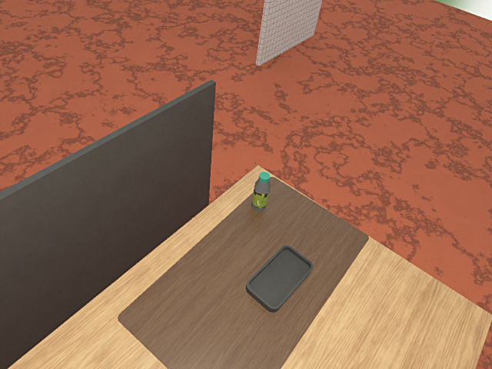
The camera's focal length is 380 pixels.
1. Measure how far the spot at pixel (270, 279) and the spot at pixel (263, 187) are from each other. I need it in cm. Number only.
24.9
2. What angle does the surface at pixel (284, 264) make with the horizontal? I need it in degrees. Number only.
0
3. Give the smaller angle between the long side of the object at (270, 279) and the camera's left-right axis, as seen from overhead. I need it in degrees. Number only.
49
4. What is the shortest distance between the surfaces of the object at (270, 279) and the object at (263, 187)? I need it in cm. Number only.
14.2
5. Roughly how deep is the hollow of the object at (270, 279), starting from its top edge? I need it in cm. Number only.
1.5
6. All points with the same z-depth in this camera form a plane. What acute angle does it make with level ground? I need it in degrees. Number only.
43
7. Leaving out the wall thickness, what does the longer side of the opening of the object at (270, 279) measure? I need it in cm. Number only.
16.4
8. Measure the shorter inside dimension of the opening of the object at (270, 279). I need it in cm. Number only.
8.8
